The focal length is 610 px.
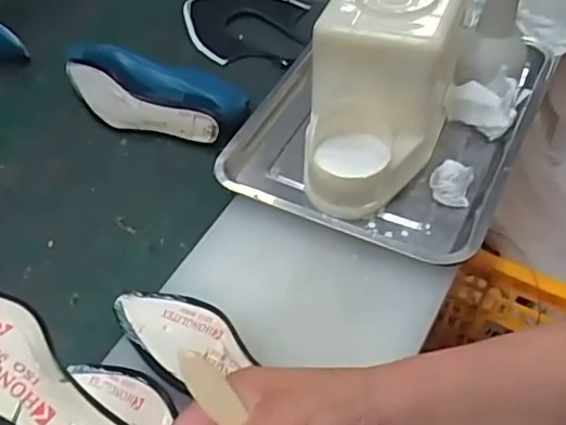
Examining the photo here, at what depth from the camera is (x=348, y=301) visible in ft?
2.004

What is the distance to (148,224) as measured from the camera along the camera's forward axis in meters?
0.736

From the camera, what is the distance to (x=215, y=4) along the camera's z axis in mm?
1021

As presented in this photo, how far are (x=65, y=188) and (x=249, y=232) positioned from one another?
0.992ft

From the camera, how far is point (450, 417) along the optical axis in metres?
0.348

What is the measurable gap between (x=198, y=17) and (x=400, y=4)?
1.506 feet

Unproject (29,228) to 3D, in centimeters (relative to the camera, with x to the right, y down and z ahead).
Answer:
(-31.7, 2.0, 73.4)

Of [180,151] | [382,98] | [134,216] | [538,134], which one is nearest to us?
[382,98]

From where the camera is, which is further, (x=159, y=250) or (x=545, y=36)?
(x=545, y=36)

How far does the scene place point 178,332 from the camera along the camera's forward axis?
558 millimetres

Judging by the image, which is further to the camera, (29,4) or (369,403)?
(29,4)

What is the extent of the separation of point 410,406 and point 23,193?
0.620m

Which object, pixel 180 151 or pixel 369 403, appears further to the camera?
pixel 180 151

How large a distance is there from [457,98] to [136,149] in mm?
415

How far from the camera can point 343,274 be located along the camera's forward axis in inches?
24.27

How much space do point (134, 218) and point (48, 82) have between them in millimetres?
322

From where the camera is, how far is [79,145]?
83.7 cm

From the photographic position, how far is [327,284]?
2.017ft

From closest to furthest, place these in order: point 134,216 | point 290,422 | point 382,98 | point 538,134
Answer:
1. point 290,422
2. point 382,98
3. point 134,216
4. point 538,134

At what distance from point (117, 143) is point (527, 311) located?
0.588m

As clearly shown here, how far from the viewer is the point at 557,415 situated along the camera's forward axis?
367 mm

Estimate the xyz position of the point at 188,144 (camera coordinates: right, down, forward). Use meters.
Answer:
(-0.130, -0.092, 0.820)

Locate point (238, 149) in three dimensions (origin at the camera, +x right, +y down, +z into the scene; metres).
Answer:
(-0.054, -0.075, 0.720)
